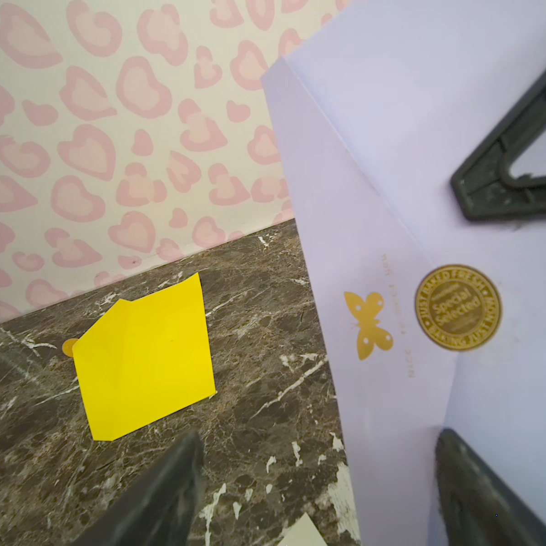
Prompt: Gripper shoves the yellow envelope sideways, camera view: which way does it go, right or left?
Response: left

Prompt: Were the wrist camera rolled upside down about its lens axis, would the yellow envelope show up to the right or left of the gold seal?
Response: right

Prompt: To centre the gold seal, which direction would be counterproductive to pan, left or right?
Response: left

